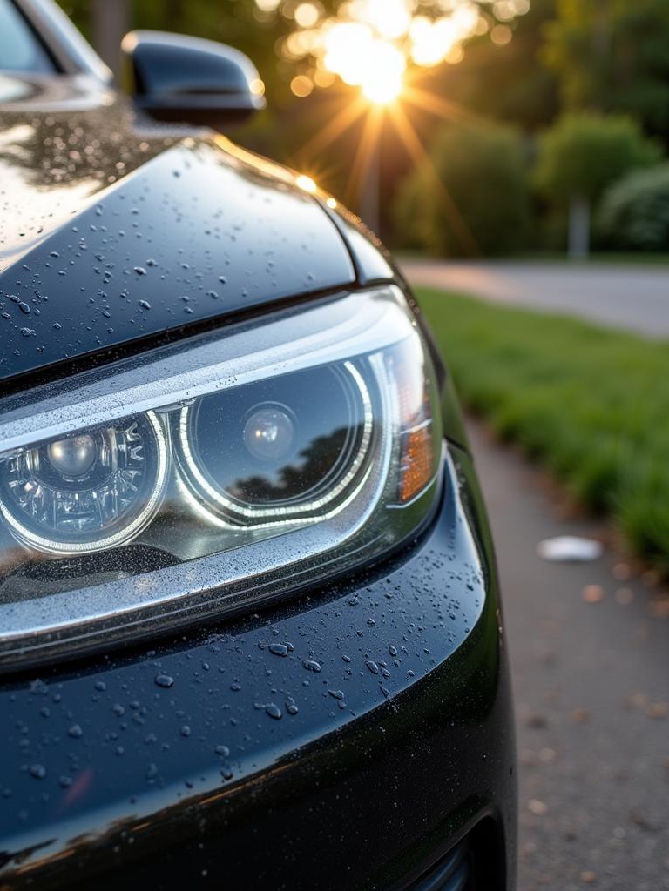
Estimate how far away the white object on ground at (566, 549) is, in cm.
348.8
